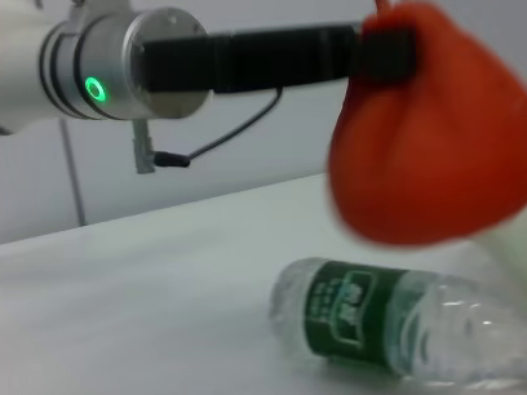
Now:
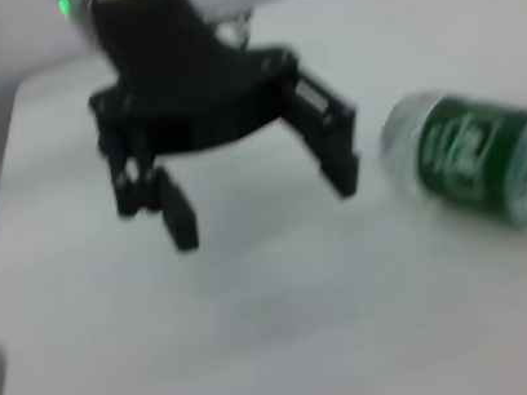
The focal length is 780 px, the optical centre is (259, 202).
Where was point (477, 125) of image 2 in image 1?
[357, 282]
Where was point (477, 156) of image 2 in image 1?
[357, 309]
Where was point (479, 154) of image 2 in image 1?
[359, 307]
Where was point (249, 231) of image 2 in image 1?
[142, 390]
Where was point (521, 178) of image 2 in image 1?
[396, 325]
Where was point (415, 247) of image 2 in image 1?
out of view
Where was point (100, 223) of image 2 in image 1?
out of view
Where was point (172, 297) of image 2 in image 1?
out of view
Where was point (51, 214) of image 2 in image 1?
out of view
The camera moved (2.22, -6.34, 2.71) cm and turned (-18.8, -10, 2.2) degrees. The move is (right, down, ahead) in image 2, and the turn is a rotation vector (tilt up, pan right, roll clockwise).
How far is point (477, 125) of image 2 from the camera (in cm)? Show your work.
Match in image 1: (357, 282)
Lens distortion: small
Without the rotation = (357, 282) rotated by (18.8, 10, -2.2) degrees = (503, 13)
Shift in y = 13 - 125 = -112 px
Pixels from centre = 13 - 202 = -189 px
Depth = (focal length · move down - pixels from centre · move ahead) / shift = (780 · (-6.34) - (-189) · 2.71) / (-112) = (-4945.2 - (-512.19)) / (-112) = -4433.01 / (-112) = 39.6 cm
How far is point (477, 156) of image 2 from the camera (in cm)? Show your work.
Match in image 1: (357, 309)
Lens distortion: small
Without the rotation = (357, 309) rotated by (18.8, 10, -2.2) degrees = (502, 42)
Shift in y = 42 - 156 = -114 px
Pixels from centre = 42 - 202 = -160 px
Depth = (focal length · move down - pixels from centre · move ahead) / shift = (780 · (-6.34) - (-160) · 2.71) / (-114) = (-4945.2 - (-433.6)) / (-114) = -4511.6 / (-114) = 39.6 cm
